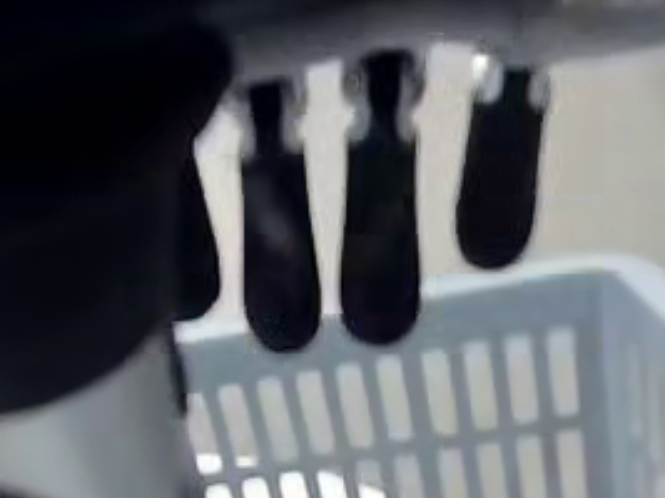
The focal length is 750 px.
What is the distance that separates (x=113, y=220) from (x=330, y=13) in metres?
0.030

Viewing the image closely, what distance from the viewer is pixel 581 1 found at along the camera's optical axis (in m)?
0.077

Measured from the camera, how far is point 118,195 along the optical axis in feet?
0.215

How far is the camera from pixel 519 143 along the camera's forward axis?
0.124 meters

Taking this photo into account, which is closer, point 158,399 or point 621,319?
point 158,399

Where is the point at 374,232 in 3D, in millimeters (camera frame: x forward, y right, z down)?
(135, 7, -3)

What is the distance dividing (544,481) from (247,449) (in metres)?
0.121

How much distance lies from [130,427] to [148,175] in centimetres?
3.3

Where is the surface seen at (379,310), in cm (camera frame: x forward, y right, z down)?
(14.3, 0.9, 1.1)

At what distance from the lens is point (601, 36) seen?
7.9 centimetres

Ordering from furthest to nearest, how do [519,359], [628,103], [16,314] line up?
[628,103], [519,359], [16,314]

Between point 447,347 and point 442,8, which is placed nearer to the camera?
point 442,8

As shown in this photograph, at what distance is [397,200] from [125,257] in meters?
0.069

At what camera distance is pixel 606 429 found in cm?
30.0

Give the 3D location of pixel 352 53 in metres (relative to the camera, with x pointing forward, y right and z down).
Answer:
(0.086, 0.002, -0.023)

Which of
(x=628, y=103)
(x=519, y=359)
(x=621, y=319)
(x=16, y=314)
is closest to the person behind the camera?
(x=16, y=314)

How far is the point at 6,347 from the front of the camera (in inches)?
2.83

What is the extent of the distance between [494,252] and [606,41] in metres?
0.063

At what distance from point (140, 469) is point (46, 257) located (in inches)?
1.38

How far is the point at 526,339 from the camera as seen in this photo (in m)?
0.310

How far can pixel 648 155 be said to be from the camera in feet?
2.140

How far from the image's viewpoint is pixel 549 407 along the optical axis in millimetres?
312

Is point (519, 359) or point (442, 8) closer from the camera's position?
point (442, 8)
